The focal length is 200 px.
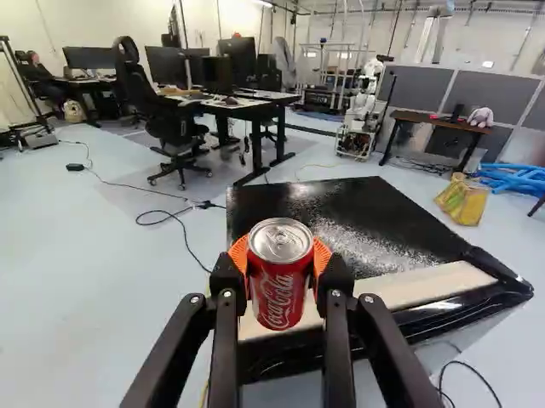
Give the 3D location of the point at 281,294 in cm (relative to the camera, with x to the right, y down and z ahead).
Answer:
(0.1, 7.1, 17.7)

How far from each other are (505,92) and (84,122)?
685.0 centimetres

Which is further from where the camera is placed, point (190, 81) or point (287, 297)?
point (190, 81)

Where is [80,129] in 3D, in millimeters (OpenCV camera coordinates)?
(-3662, -1535, 3626)

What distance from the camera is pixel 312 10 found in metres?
5.706

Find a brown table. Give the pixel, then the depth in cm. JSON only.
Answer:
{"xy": [426, 120], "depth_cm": 237.4}

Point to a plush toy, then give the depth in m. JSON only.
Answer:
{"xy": [482, 116], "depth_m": 2.162}

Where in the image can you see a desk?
(284, 95)

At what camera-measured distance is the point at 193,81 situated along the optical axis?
7.888 feet

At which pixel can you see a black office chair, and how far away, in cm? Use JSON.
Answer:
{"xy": [140, 88], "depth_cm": 158.5}

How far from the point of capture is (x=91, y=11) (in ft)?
11.892

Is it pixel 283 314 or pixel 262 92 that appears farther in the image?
pixel 262 92

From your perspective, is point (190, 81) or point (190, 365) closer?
point (190, 365)

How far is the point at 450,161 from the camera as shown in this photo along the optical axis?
9.016 feet

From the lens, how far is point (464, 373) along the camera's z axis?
892 mm

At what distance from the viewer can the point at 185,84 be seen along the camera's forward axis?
2.390 meters

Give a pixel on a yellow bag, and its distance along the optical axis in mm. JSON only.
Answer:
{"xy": [469, 205], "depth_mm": 1742}

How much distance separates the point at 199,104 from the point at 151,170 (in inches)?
43.89

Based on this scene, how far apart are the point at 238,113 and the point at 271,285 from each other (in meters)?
1.819

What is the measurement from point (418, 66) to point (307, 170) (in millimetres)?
1950

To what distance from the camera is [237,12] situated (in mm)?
5571

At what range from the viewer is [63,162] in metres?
2.470
